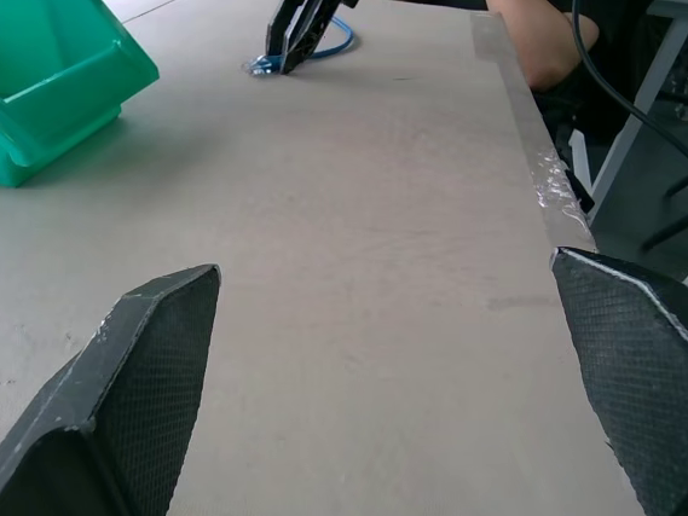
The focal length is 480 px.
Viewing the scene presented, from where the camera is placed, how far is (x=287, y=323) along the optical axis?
7.10 inches

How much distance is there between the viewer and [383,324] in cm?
18.3

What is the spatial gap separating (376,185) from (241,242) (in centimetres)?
8.6

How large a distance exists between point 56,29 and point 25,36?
0.082 ft

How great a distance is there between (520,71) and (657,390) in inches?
16.90

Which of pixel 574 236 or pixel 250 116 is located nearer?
pixel 574 236

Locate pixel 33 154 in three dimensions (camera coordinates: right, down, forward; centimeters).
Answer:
(-15.0, -5.0, 22.7)

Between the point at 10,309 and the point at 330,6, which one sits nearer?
the point at 10,309

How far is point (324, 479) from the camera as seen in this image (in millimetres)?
136

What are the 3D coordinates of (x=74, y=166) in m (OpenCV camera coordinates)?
(-0.148, -0.051, 0.259)

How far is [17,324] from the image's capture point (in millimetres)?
172

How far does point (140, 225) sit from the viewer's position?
22.3 centimetres

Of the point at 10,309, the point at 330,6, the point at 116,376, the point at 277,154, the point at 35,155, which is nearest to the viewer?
the point at 116,376

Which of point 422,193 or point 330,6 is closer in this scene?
point 422,193

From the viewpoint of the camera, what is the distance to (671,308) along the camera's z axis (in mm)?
67

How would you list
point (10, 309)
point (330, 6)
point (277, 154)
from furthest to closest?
1. point (330, 6)
2. point (277, 154)
3. point (10, 309)

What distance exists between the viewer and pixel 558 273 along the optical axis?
98 millimetres

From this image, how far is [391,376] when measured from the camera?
164mm

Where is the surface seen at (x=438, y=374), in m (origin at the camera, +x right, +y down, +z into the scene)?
(0.033, 0.040, 0.166)

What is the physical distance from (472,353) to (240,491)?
0.091 meters

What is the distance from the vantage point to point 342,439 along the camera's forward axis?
5.72 inches

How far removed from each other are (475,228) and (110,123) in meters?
0.236

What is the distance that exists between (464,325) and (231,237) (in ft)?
0.362
